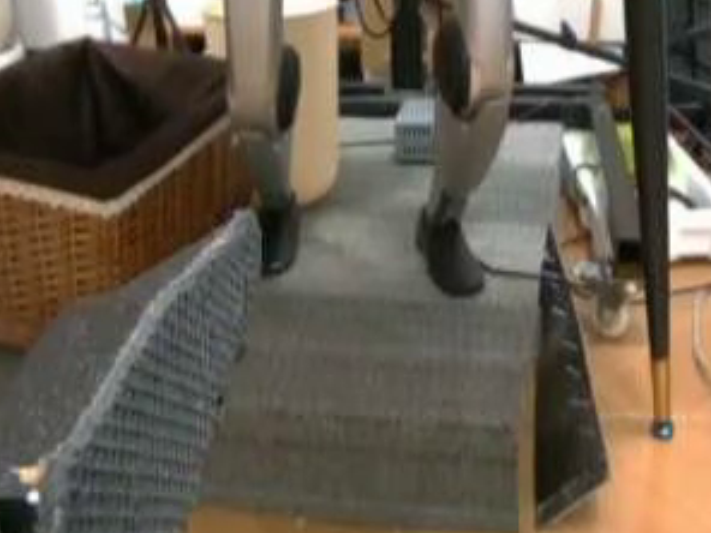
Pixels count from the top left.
farther from camera: the spot at pixel [411, 164] or the spot at pixel [339, 529]?
(A) the spot at pixel [411, 164] (B) the spot at pixel [339, 529]
(A) the spot at pixel [411, 164]
How far apart, point to point, are the spot at pixel [654, 118] and the spot at pixel [577, 154]?
(A) 204 cm (B) 329 cm (C) 127 cm (D) 78 cm
(D) 78 cm
Work out how far the spot at pixel [548, 423] is from the camera's viewpoint.
(A) 357 cm (B) 52 cm (C) 188 cm (D) 99 cm
(D) 99 cm
Is the spot at pixel [577, 154] nearer the camera than the spot at pixel [654, 118], or is it the reverse?
(A) the spot at pixel [577, 154] (B) the spot at pixel [654, 118]
(B) the spot at pixel [654, 118]
Next, the distance between the spot at pixel [339, 529] and the spot at pixel [546, 418].
(A) 28 cm (B) 70 cm (C) 44 cm
(A) 28 cm
